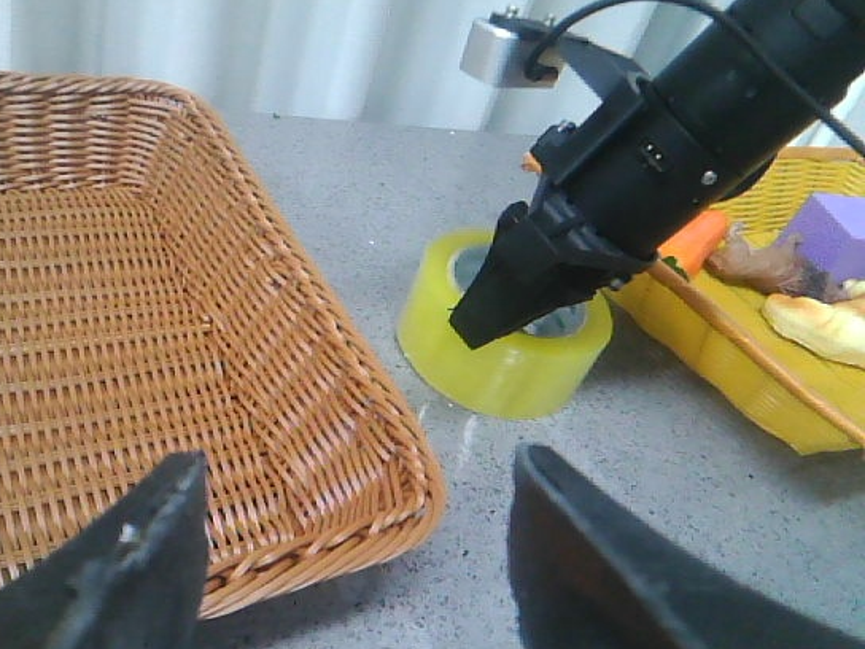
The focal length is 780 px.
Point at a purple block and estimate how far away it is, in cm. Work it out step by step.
Location: (827, 221)
Endpoints: (822, 193), (822, 268)
Span in the image = 268 - 193 = 75 px
True span ≈ 5.8 cm
Depth = focal length × true span / span in the image = 780 × 5.8 / 75 = 60.3 cm
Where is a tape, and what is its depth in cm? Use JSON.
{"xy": [523, 374], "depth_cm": 38.4}
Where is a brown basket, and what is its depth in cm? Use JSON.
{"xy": [86, 295], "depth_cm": 38.0}
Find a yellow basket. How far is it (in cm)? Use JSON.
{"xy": [806, 398], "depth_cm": 39.0}
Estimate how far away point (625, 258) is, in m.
0.33
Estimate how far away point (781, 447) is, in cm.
45.5
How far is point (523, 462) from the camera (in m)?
0.11
